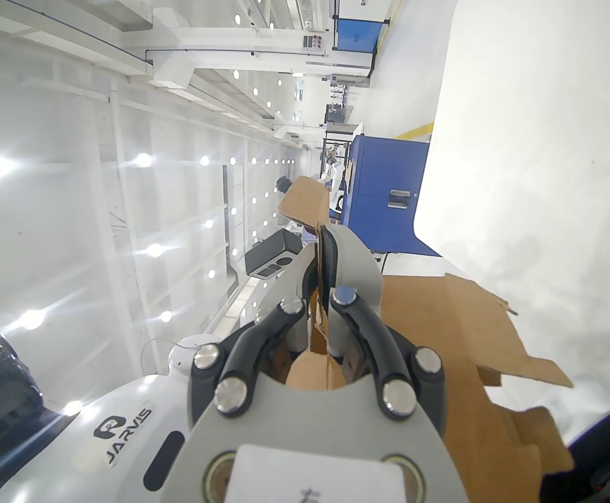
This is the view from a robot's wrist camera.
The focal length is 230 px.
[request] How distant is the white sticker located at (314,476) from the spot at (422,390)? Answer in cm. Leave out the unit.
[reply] 3.7
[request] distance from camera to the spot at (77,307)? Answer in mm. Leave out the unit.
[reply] 3090
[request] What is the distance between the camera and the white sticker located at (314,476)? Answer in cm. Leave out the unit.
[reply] 4.5
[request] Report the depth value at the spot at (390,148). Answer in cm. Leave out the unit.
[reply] 126.7
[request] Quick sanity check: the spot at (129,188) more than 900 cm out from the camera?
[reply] No.
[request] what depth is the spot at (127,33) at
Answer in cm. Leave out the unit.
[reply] 354.8
